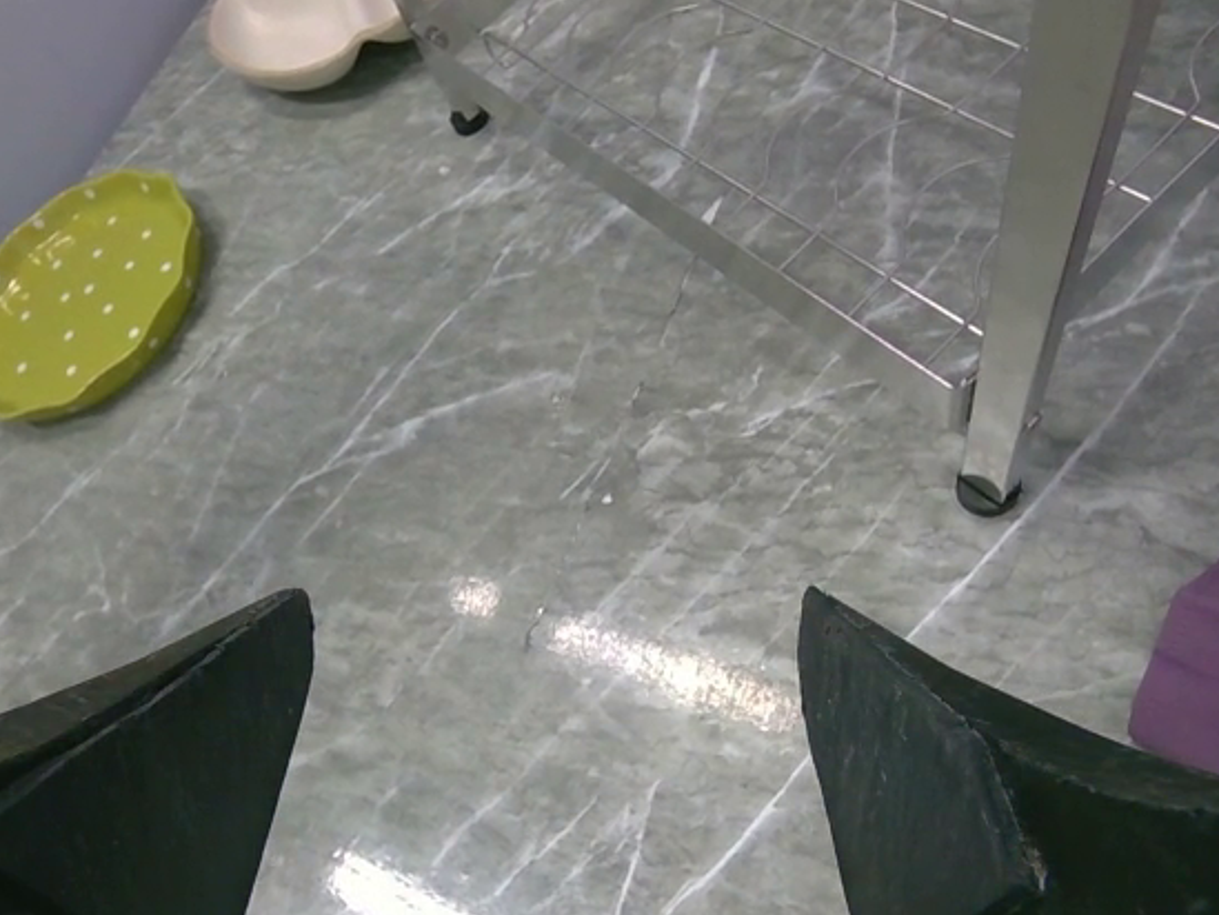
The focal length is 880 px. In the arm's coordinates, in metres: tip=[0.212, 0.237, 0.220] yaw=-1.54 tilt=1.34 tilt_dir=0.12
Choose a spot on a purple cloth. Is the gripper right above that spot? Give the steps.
Purple cloth: pixel (1202, 709)
Where the gripper would land: (763, 788)
Gap right in the image ≈ 0.147 m
Gap up in the image ≈ 0.017 m
Image right, in the arm's axes = (cos(yaw), sin(yaw)) = (cos(-1.54), sin(-1.54)) = (0.031, -1.000)
Image up, in the arm's axes = (-sin(yaw), cos(yaw)) = (1.000, 0.031)
Move = gap right × image right + gap up × image up = 0.147 × (0.031, -1.000) + 0.017 × (1.000, 0.031) = (0.022, -0.146) m
Target = tip + move = (0.212, 0.237) + (0.022, -0.146) = (0.234, 0.091) m
Length of the move = √(0.022² + (-0.146)²) = 0.148 m
Lined up (within 0.02 m)? 0.148 ≥ 0.02, so no
